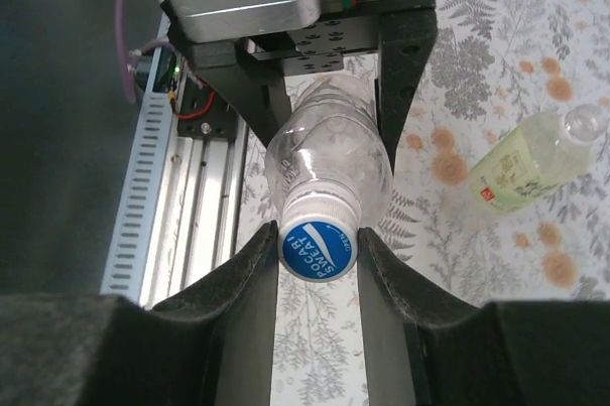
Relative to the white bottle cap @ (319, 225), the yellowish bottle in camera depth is farther.
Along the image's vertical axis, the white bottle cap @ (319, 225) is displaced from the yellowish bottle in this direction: down.
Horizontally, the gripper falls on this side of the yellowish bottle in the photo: left
